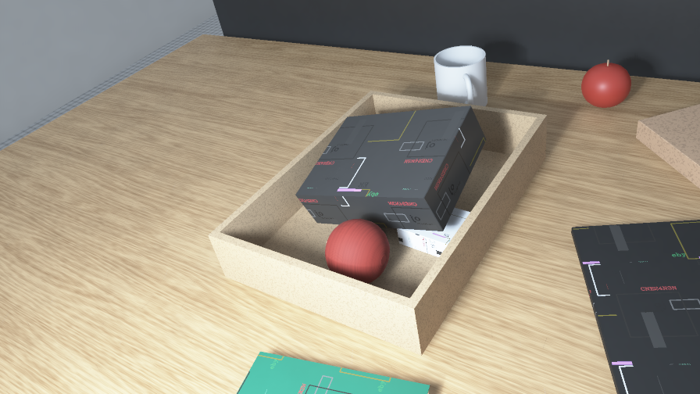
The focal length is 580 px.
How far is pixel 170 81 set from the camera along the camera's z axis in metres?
1.377

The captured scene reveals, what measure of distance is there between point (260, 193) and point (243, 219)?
0.149ft

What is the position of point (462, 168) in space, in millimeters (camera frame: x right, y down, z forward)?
(142, -36, 737)

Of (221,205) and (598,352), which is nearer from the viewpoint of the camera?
(598,352)

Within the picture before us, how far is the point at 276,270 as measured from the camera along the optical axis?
2.287 ft

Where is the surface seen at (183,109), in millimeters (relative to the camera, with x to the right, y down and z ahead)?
(-357, -188, 1242)

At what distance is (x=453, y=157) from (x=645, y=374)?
1.030 feet

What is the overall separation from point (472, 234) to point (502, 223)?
0.106 meters

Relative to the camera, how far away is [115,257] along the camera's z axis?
866mm

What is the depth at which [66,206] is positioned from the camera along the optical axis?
3.301 feet

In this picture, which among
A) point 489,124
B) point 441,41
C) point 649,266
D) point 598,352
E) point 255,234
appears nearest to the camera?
point 598,352

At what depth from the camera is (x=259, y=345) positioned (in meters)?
0.681

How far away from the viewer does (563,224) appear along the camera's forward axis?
0.754m

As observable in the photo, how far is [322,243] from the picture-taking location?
31.64 inches

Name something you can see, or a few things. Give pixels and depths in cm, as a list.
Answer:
- box (395, 169): 73.5 cm
- mug (462, 78): 97.6 cm

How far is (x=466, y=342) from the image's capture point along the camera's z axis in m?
0.633

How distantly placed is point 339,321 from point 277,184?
0.231m

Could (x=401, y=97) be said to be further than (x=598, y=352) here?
Yes
